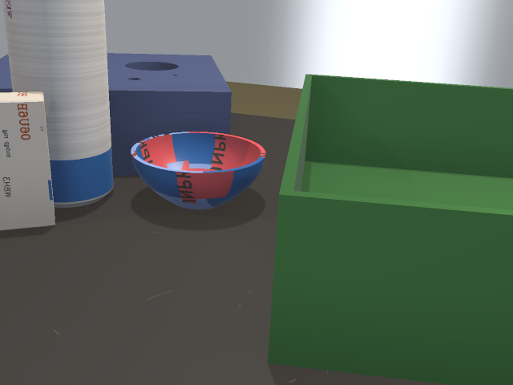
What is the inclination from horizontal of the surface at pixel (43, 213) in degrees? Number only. 90
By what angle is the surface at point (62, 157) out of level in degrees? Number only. 90
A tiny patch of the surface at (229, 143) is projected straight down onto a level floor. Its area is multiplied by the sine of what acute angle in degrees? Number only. 13
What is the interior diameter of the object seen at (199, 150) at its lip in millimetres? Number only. 76
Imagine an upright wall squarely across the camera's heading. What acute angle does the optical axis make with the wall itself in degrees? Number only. 68
